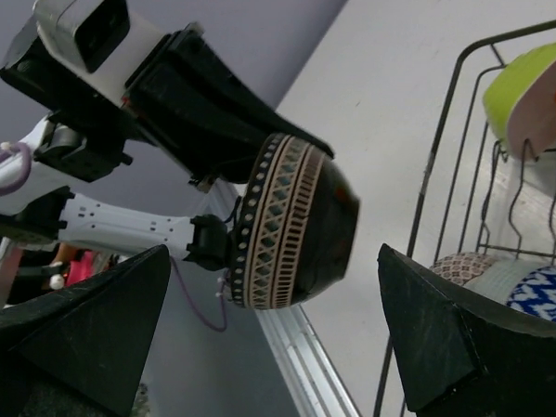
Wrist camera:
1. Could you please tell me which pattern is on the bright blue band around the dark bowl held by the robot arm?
The band is tan, not bright blue, with geometric shapes.
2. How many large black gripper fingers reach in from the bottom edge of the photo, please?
Two.
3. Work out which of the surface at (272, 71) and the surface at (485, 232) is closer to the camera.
The surface at (485, 232).
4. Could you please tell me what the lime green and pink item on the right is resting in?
A dark wire rack.
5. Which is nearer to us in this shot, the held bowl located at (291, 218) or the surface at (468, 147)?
The held bowl located at (291, 218).
